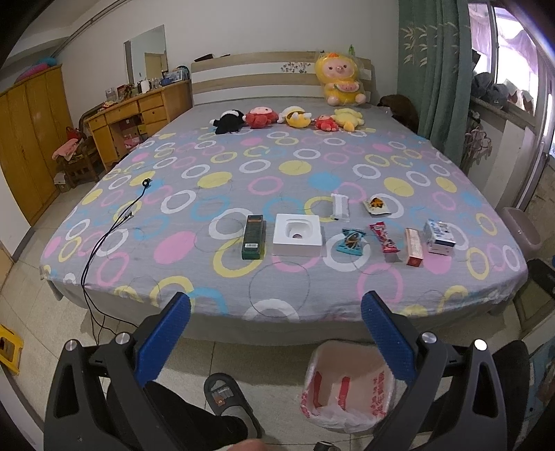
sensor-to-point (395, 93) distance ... 1.570 m
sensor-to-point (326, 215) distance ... 0.507 m
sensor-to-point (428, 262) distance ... 0.382 m
